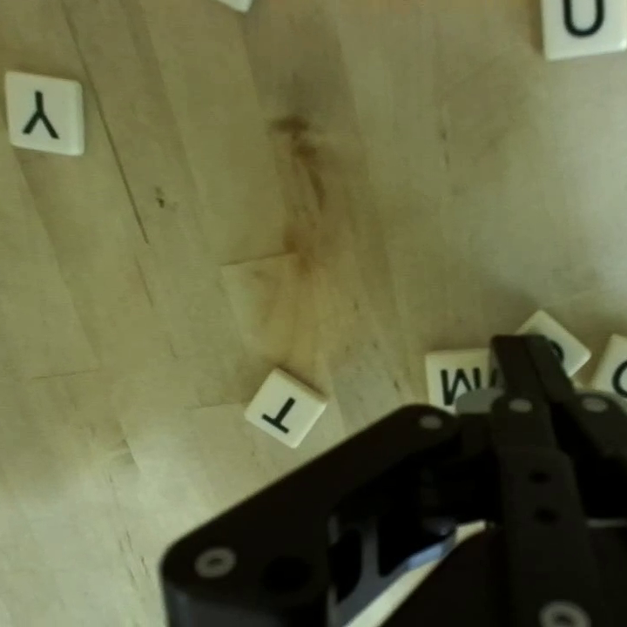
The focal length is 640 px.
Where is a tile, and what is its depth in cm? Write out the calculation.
Pixel: (569, 347)
Edge pixels: (527, 320), (584, 364)
Size in the image = sqrt((584 - 527)^2 + (364 - 320)^2) = 72 px
Real size: about 2.0 cm
Distance = focal length * real size / size in the image = 640 * 2.0 / 72 = 17.8 cm
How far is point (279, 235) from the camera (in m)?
0.17
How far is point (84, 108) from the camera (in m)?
0.17
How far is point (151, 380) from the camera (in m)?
0.19
